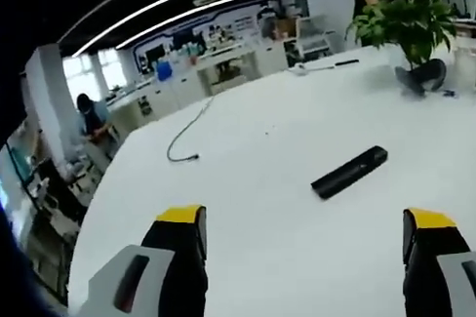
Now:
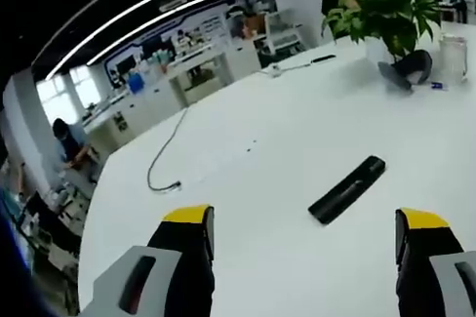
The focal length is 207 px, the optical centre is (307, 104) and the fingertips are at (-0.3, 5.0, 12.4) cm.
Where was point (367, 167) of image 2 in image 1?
[371, 154]
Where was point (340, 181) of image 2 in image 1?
[345, 163]
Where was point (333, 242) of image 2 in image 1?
[333, 219]
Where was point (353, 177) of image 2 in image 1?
[358, 161]
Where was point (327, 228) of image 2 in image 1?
[327, 203]
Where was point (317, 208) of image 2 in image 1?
[320, 184]
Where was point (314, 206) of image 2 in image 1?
[317, 182]
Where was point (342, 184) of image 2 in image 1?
[346, 166]
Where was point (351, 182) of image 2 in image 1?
[355, 165]
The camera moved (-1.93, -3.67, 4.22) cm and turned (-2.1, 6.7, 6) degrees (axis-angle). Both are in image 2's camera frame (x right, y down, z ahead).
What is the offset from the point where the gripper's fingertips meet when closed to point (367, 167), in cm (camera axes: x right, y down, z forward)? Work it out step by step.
In image 1: (371, 154)
Lens distortion: small
Without the rotation = (371, 154) rotated by (2.1, -6.7, -6) degrees = (349, 139)
Disparity in y = 139 − 167 = -28 px
Pixels from centre = 139 − 104 = 35 px
Depth = (focal length × move down − pixels from centre × move ahead) ÷ disparity = (207 × (-3.67) − 35 × 4.22) ÷ (-28) = (-759.69 − 147.7) ÷ (-28) = -907.39 ÷ (-28) = 32.4 cm
Right of the camera ≈ 10.0 cm
Down from the camera ≈ 10.4 cm
From the fingertips = (right, down, depth) − fingertips = (10.0, 10.4, 32.4) − (-0.3, 5.0, 12.4) = (10.3, 5.4, 20.0) cm
Would closing now pinch that exact spot? no
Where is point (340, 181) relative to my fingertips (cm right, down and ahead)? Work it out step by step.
In image 1: (345, 163)
Lens distortion: small
Without the rotation = (345, 163) rotated by (2.1, -6.7, -6) degrees = (326, 151)
Disparity in y = 151 − 181 = -30 px
Pixels from centre = 151 − 104 = 47 px
Depth = (focal length × move down − pixels from centre × move ahead) ÷ disparity = (207 × (-3.67) − 47 × 4.22) ÷ (-30) = (-759.69 − 198.34) ÷ (-30) = -958.03 ÷ (-30) = 31.9 cm
Right of the camera ≈ 5.5 cm
Down from the camera ≈ 12.6 cm
From the fingertips = (right, down, depth) − fingertips = (5.5, 12.6, 31.9) − (-0.3, 5.0, 12.4) = (5.8, 7.6, 19.5) cm
Would closing now pinch that exact spot? no
